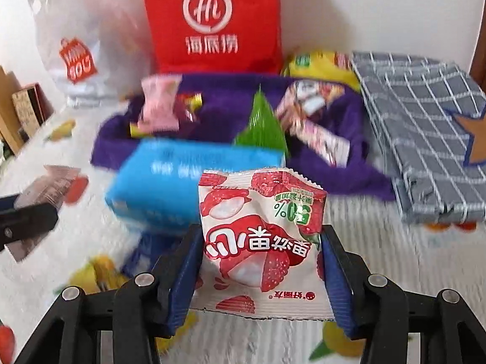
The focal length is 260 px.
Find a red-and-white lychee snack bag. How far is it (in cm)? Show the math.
Location: (260, 236)
Endpoints: (204, 241), (320, 244)
Apparent span = √((320 − 204)² + (244 − 241)²) = 116 px
True span ≈ 4.7 cm
Depth = focal length × true span ÷ apparent span = 260 × 4.7 ÷ 116 = 10.5 cm
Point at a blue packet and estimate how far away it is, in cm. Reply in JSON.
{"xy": [142, 252], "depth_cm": 20.3}
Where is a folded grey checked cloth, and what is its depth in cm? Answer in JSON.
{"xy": [445, 131], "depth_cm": 30.6}
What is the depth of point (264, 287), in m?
0.090
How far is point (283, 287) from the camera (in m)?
0.090
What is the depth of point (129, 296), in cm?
6.2
